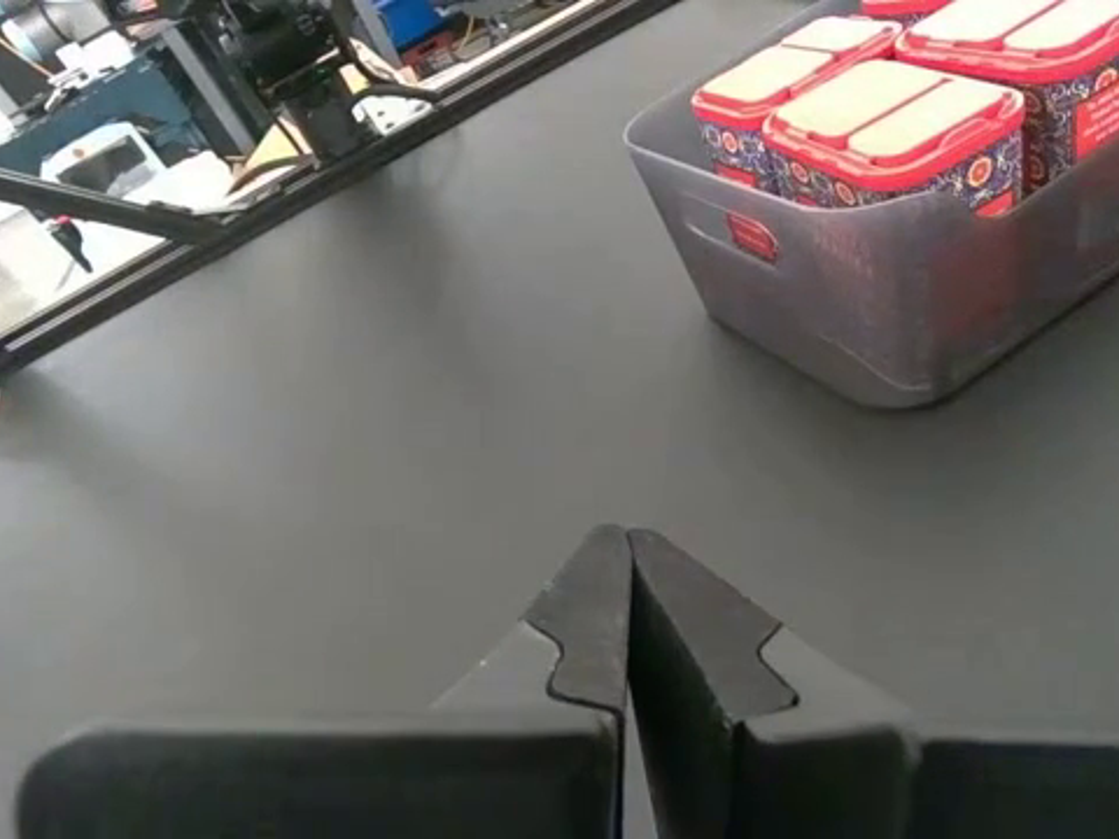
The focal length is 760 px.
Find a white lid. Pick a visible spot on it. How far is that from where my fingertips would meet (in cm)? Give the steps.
Where the fingertips would meet: pixel (630, 552), depth: about 10.9 cm
White lid: pixel (873, 85), depth: about 22.6 cm
Forward = object depth - fingertip depth = 22.6 - 10.9 = 11.7 cm
Right of the fingertips: about 8.5 cm
Down from the fingertips: about -12.1 cm
Total distance = sqrt(forward^2 + right^2 + down^2) = sqrt(11.7^2 + 8.5^2 + (-12.1)^2) = 18.9 cm
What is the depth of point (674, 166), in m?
0.25
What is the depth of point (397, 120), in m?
0.65
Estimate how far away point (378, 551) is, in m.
0.30
